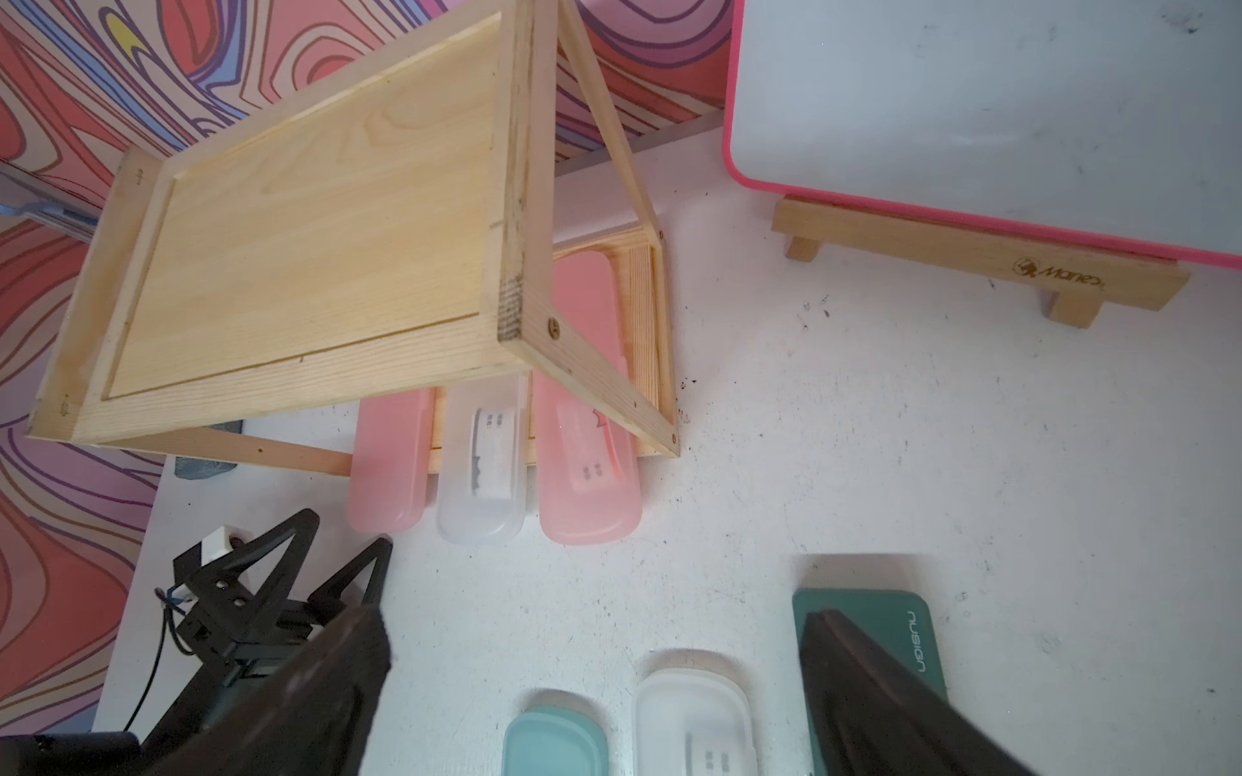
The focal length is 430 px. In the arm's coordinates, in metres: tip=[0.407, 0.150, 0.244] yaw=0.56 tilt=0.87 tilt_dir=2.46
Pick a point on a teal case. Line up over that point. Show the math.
Teal case: at (890, 615)
Going straight down, the gripper lands at: (721, 582)
Offset right in the image ≈ 0.094 m
Offset up in the image ≈ -0.013 m
Image right, in the arm's axes = (cos(yaw), sin(yaw)) = (cos(0.56), sin(0.56)) = (0.847, 0.531)
Image up, in the arm's axes = (-sin(yaw), cos(yaw)) = (-0.531, 0.847)
Move = offset right × image right + offset up × image up = 0.094 × (0.847, 0.531) + (-0.013) × (-0.531, 0.847) = (0.087, 0.039) m
New position = tip + move = (0.407, 0.150) + (0.087, 0.039) = (0.494, 0.189) m
Length of the move = √(0.087² + 0.039²) = 0.095 m
Lined up before moving (within 0.02 m)? 0.095 ≥ 0.02, so no
